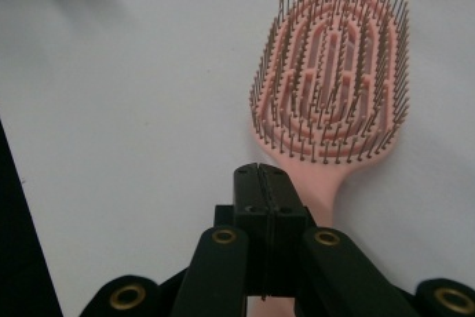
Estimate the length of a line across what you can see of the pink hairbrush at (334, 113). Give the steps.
Real size ≈ 7.1 cm
Edge pixels: (252, 113), (405, 113)
Size in pixels = 405 - 252 = 153 px
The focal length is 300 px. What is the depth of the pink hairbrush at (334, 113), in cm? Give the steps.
Depth = focal length · real size / size in pixels = 300 · 7.1 / 153 = 13.9 cm
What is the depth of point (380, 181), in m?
0.14
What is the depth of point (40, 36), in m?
0.24
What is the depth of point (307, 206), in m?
0.11
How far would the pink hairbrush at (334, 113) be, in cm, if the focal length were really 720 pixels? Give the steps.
Depth = focal length · real size / size in pixels = 720 · 7.1 / 153 = 33.4 cm
